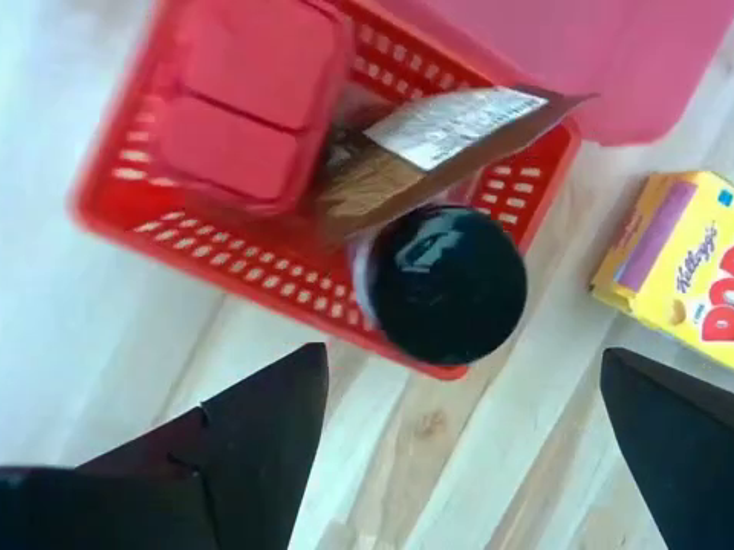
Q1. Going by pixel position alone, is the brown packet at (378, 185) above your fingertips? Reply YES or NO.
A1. YES

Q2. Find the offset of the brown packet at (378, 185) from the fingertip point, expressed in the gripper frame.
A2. 0.9 inches left, 1.3 inches up, 1.9 inches forward

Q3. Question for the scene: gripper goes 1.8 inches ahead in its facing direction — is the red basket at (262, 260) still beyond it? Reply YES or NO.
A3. YES

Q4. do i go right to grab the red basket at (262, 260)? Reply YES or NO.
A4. NO

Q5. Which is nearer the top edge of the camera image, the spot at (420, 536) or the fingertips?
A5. the fingertips

